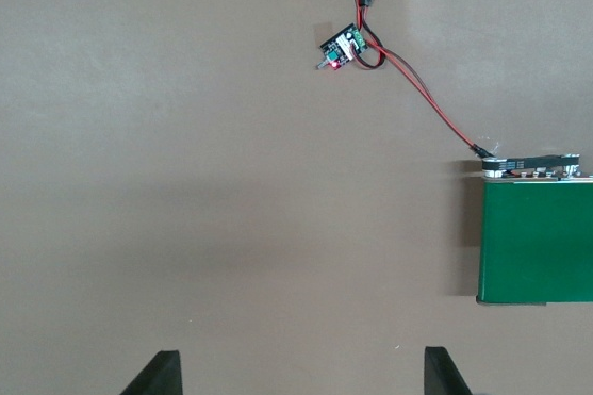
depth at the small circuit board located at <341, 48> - 50 cm.
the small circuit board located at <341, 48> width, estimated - 3 cm.
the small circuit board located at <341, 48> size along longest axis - 6 cm.
